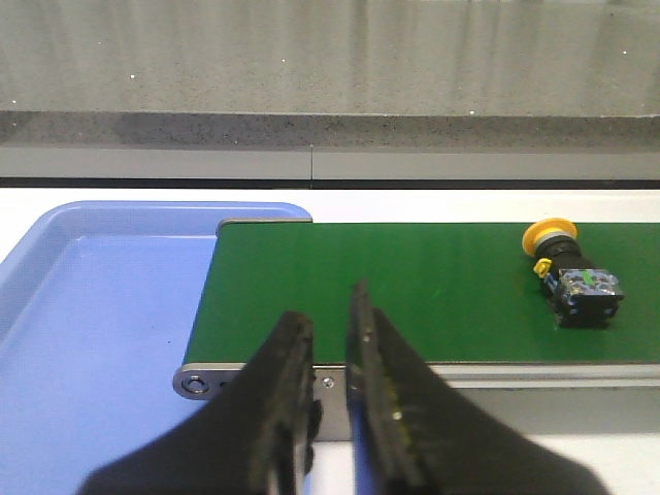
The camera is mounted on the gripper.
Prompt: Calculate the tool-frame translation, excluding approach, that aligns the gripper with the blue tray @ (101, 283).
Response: Go 7.8 inches left and 5.2 inches down.

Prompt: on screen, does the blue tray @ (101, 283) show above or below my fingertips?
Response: The blue tray @ (101, 283) appears above the fingertips in the shot.

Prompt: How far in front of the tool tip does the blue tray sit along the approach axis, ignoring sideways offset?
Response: 12.2 inches or so.

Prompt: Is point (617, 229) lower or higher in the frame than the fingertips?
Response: In the frame, point (617, 229) appears higher than the fingertips.

